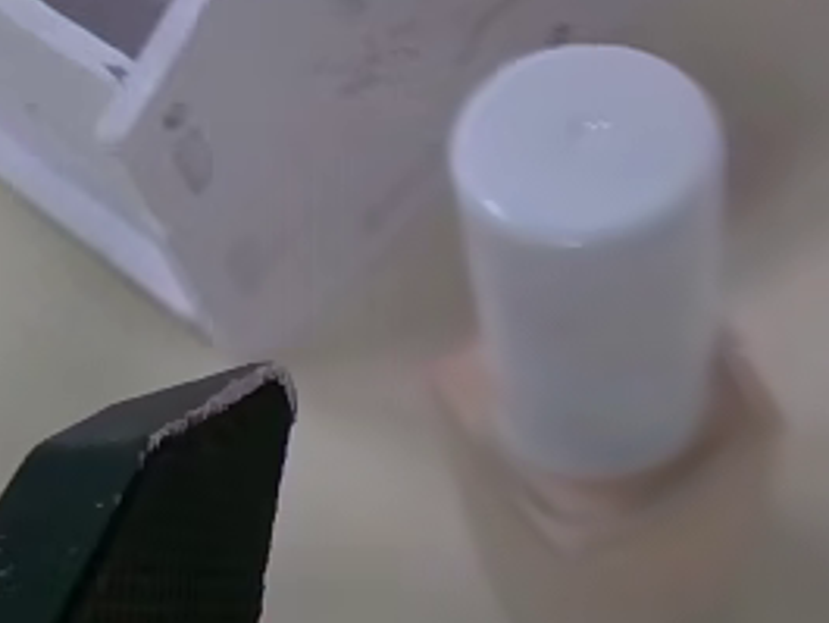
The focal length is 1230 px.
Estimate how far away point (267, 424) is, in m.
0.10
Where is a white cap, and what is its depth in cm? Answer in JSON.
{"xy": [586, 148], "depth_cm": 10.9}
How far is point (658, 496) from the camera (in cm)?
13.8
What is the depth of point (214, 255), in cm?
19.0
